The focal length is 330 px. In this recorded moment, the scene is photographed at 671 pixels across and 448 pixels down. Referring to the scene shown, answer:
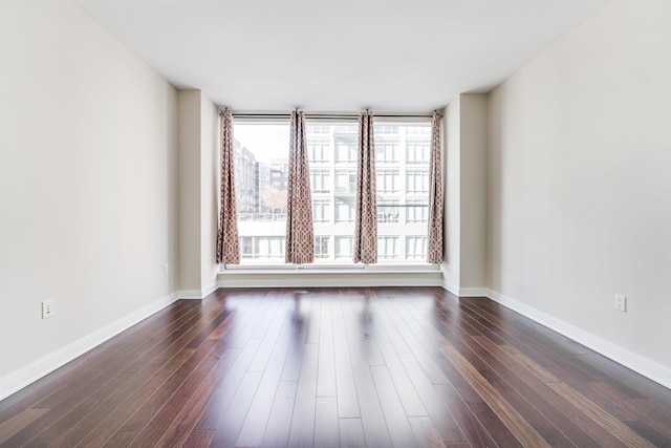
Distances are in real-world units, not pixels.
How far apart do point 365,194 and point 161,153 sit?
2632mm

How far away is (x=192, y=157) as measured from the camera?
13.5 feet

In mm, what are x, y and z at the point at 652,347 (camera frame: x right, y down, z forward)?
(2044, 797, 2098)

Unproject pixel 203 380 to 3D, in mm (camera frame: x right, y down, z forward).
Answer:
(-818, 971, 2023)

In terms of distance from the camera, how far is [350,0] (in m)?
2.37

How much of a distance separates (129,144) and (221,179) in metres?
1.54

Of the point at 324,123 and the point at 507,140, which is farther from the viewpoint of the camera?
the point at 324,123

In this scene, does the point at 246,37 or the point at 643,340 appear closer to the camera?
the point at 643,340

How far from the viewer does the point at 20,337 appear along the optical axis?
195 centimetres

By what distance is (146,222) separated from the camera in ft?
11.2

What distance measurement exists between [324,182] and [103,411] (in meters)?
3.73

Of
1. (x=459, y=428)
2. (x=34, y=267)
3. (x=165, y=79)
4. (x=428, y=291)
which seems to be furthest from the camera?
(x=428, y=291)

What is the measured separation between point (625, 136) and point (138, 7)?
3.68m

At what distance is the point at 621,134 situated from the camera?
2.33m

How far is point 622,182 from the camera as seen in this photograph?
2320 mm

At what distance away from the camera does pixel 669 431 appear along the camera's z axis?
1532 mm

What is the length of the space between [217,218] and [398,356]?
330 cm

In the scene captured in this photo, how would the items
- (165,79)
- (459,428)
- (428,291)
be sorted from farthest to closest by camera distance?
1. (428,291)
2. (165,79)
3. (459,428)

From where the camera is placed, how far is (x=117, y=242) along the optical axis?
2.92 metres

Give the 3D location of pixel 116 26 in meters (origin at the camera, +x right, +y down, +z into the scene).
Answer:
(-1.82, -1.64, 2.71)

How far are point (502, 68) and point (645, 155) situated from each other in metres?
1.81

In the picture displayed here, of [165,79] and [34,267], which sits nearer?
[34,267]

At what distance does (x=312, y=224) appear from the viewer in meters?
4.73
